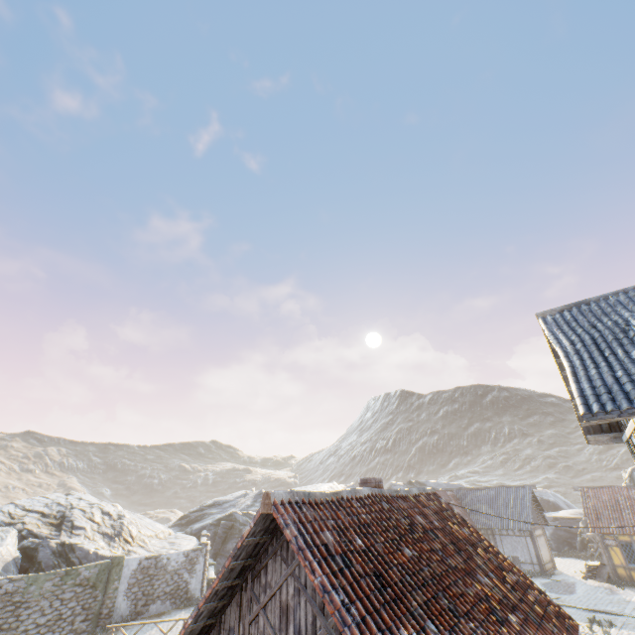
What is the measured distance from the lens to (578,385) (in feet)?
19.2

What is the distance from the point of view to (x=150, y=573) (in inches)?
762

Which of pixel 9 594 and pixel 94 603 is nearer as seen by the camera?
pixel 9 594

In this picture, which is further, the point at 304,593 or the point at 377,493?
the point at 377,493

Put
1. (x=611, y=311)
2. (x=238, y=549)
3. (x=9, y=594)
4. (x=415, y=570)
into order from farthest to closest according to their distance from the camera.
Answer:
(x=9, y=594) > (x=611, y=311) > (x=415, y=570) > (x=238, y=549)

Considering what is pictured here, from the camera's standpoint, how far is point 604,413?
519 centimetres

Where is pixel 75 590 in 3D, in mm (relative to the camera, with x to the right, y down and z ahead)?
(-12615, 14273, 16578)

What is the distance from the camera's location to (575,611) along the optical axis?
17234 millimetres

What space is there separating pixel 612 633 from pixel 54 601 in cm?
2667

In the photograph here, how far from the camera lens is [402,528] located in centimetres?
710

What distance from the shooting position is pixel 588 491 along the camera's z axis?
25.4m

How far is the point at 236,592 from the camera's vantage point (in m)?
5.94

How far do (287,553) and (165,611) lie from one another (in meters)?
21.2

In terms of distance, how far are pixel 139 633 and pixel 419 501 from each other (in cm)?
1767

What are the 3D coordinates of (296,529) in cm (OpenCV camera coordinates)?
(-35, 343, 515)

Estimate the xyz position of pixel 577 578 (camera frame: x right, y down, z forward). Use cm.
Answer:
(1893, 1900, 2308)

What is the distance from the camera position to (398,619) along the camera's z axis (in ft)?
15.2

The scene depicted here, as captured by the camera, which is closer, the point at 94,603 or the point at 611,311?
the point at 611,311

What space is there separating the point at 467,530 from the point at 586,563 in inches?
987

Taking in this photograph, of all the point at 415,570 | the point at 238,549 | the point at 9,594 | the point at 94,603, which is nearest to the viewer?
the point at 238,549

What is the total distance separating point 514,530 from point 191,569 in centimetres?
2538

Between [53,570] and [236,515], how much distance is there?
1713 centimetres

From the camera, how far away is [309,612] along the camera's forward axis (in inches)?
197
